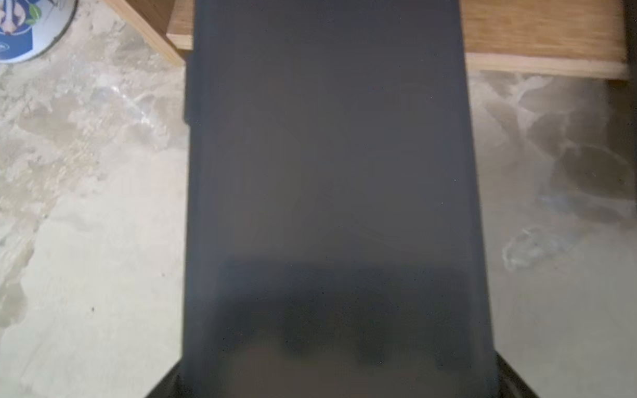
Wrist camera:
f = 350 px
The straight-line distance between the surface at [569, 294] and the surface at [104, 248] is 8.3 in.
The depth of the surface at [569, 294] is 5.4 in.
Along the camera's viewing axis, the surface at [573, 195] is 5.6 in out.
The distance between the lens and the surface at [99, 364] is 6.8 in.
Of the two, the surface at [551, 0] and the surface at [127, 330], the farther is the surface at [127, 330].
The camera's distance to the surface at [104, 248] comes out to 7.2 in.
